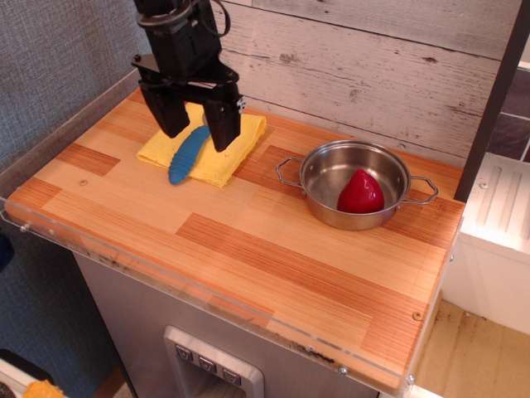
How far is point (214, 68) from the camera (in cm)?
37.0
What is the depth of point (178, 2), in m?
0.338
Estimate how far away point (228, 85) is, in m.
0.360
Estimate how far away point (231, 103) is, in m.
0.369
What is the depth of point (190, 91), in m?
0.388
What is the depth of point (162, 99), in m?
0.409
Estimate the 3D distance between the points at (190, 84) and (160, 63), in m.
0.031
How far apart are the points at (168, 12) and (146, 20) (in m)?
0.016
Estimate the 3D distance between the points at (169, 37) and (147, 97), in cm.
7.1
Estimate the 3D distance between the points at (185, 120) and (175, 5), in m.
0.122
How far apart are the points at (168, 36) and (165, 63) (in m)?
0.027
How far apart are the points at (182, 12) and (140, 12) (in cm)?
2.8
